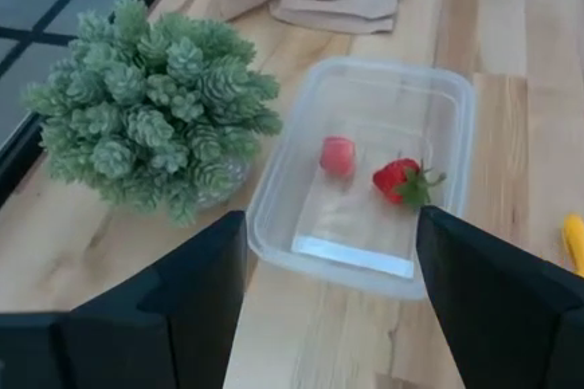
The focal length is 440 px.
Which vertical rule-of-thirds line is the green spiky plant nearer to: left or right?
left

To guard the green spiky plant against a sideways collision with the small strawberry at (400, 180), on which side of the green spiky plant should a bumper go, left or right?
right

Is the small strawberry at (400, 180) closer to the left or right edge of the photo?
right

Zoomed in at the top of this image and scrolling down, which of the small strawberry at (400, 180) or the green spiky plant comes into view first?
the green spiky plant

